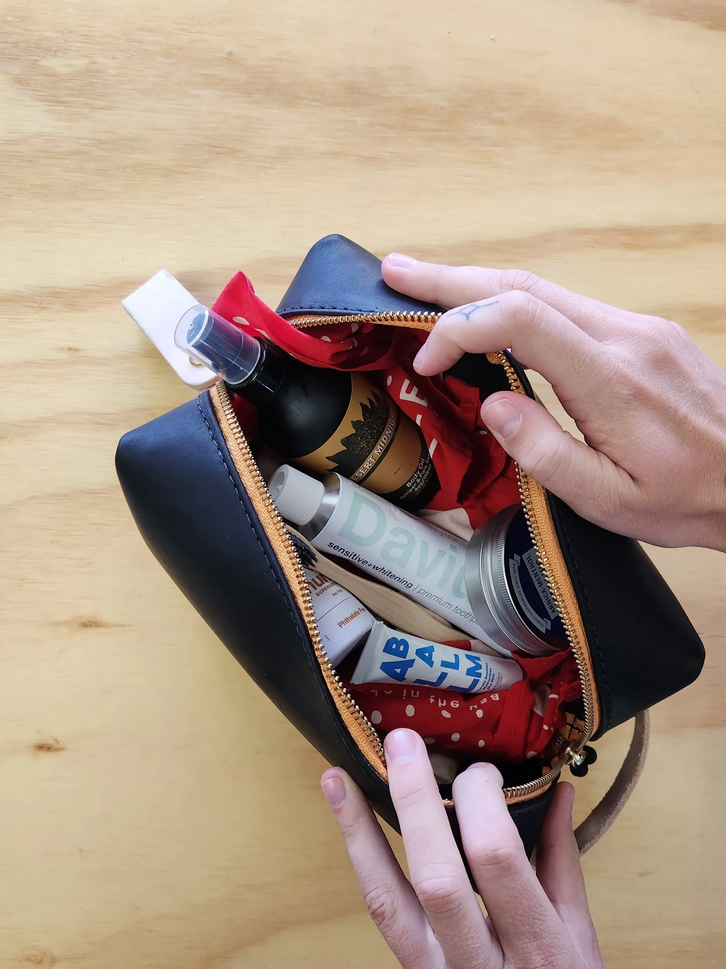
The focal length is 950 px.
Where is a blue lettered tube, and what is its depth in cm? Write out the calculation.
Location: (430, 665)
Opposite edges: (360, 655), (521, 678)
Span in the image = sqrt((521 - 360)^2 + (678 - 655)^2) = 163 px
True span: about 6.6 cm
Depth = focal length * true span / span in the image = 950 * 6.6 / 163 = 38.5 cm
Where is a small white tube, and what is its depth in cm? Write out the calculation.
Location: (381, 542)
Opposite edges: (275, 472), (509, 652)
Span in the image = sqrt((509 - 275)^2 + (652 - 472)^2) = 295 px
True span: about 12.0 cm
Depth = focal length * true span / span in the image = 950 * 12.0 / 295 = 38.6 cm
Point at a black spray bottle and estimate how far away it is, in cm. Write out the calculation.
Location: (316, 411)
Opposite edges: (180, 322), (436, 490)
Span in the image = sqrt((436 - 180)^2 + (490 - 322)^2) = 306 px
True span: about 12.1 cm
Depth = focal length * true span / span in the image = 950 * 12.1 / 306 = 37.6 cm
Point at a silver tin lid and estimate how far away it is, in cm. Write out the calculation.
Location: (498, 588)
Opposite edges: (481, 526), (514, 648)
Span in the image = sqrt((514 - 481)^2 + (648 - 526)^2) = 126 px
True span: about 5.2 cm
Depth = focal length * true span / span in the image = 950 * 5.2 / 126 = 39.2 cm
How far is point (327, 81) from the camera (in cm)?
46.0
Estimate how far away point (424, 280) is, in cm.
36.8
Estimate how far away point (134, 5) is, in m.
0.456
